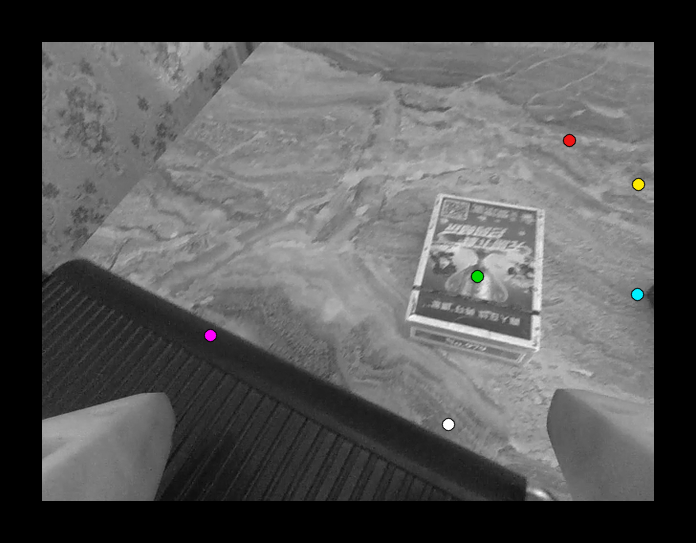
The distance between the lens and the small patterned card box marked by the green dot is 0.19 m.
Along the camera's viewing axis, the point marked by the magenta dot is 0.13 m out.
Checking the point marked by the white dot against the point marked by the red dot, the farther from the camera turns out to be the point marked by the red dot.
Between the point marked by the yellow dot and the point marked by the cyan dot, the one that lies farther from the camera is the point marked by the yellow dot.
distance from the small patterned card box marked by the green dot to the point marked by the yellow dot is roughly 0.14 m
